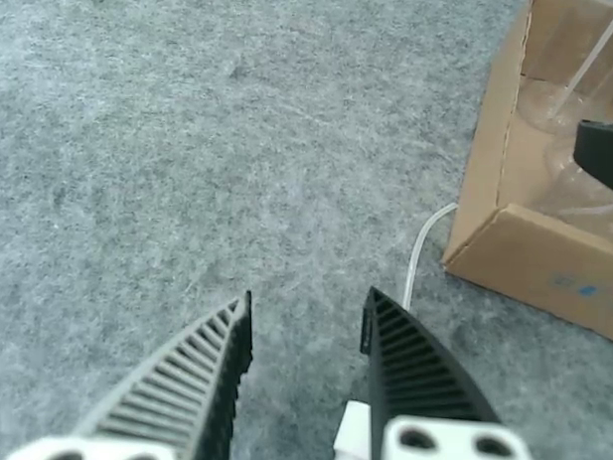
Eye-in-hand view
Measured from the camera, the spot at (200, 40) sits behind the spot at (293, 275) by 53 millimetres.
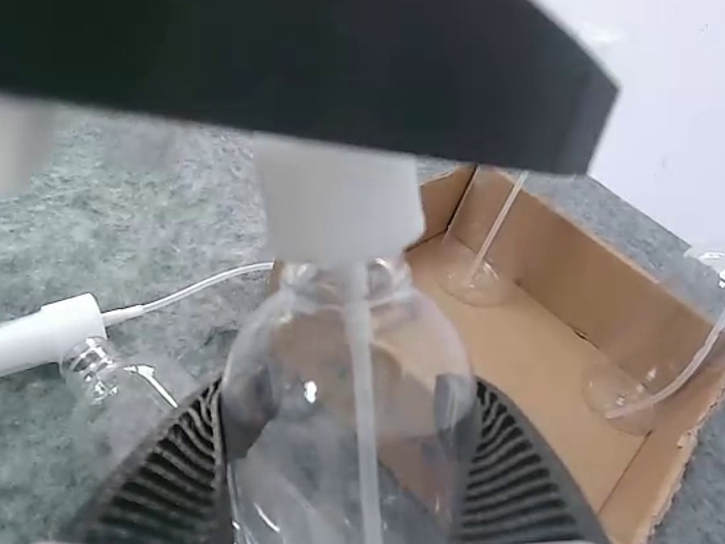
Measured from the camera, the spot at (517, 381) sits behind the bottle at (347, 389) by 273 millimetres.
